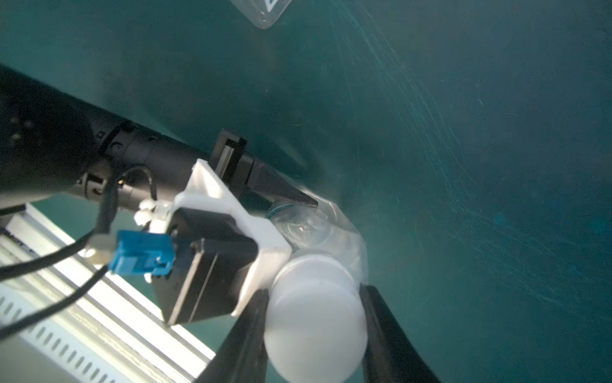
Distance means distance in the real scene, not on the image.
Input: Calculate the distance from the spot at pixel (311, 187) to the spot at pixel (392, 306). Round it.
Output: Approximately 17 cm.
Input: Say the depth of the spot at pixel (497, 178). Round it.
Output: Approximately 25 cm.
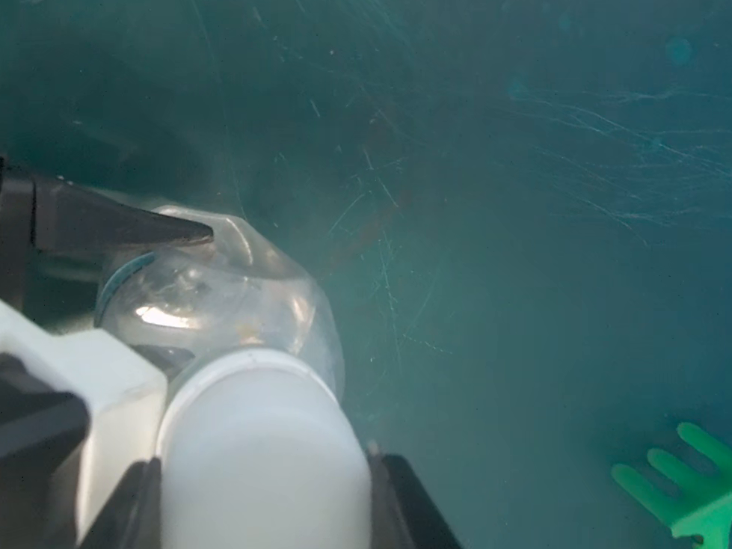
Input: Calculate the distance from the spot at pixel (552, 453) to the spot at pixel (653, 19). Round it.
Output: Approximately 26 cm.
Input: Say the depth of the spot at pixel (483, 222). Round it.
Output: Approximately 31 cm.
